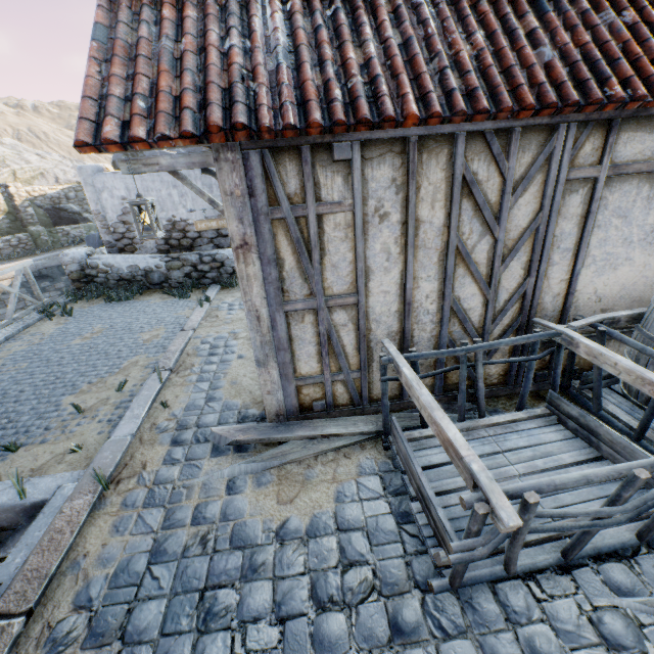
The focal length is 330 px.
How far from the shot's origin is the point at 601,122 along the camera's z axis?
9.23ft

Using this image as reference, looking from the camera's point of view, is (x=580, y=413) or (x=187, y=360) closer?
(x=580, y=413)

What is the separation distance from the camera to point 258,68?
260 cm

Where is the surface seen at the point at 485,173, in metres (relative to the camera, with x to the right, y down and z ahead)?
(1.40, -1.36, 2.89)

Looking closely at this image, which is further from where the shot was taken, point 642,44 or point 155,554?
point 642,44

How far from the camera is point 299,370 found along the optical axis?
3555mm

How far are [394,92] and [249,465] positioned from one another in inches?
142

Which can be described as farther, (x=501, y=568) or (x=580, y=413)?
(x=580, y=413)

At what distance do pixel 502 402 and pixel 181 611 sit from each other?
3.67m

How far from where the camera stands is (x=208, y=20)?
2.78 metres

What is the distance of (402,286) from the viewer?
3.27 meters

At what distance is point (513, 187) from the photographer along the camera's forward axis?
297 centimetres

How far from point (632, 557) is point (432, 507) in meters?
1.44

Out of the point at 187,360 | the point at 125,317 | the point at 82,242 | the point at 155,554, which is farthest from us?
the point at 82,242

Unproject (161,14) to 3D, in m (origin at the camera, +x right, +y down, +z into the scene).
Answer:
(-1.43, -2.70, 2.83)

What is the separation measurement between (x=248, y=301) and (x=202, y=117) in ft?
4.97

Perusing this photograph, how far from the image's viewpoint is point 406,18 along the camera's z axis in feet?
9.34

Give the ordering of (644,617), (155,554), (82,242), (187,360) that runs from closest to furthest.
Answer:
(644,617)
(155,554)
(187,360)
(82,242)

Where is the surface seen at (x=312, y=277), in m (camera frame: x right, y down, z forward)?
(-0.14, -0.47, 3.09)

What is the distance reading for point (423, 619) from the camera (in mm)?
2119

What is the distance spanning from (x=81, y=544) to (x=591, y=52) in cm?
596

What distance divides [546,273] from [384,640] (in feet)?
11.2

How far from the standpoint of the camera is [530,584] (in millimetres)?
2246
